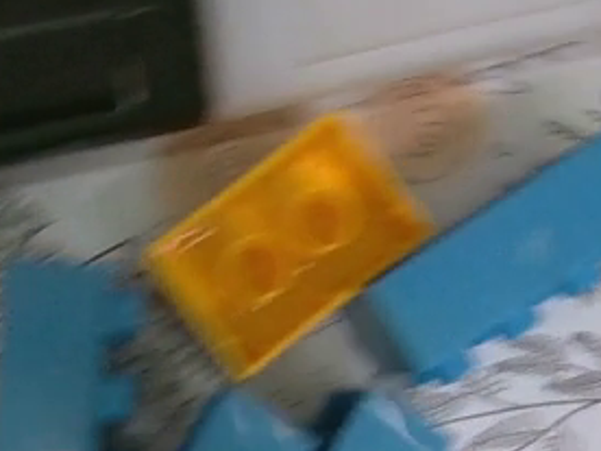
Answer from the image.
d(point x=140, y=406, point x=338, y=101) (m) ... 0.082
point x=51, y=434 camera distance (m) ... 0.144
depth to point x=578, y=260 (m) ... 0.168
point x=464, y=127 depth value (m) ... 0.203
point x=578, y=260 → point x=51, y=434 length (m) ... 0.104
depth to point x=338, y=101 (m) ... 0.199
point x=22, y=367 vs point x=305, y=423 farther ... point x=305, y=423
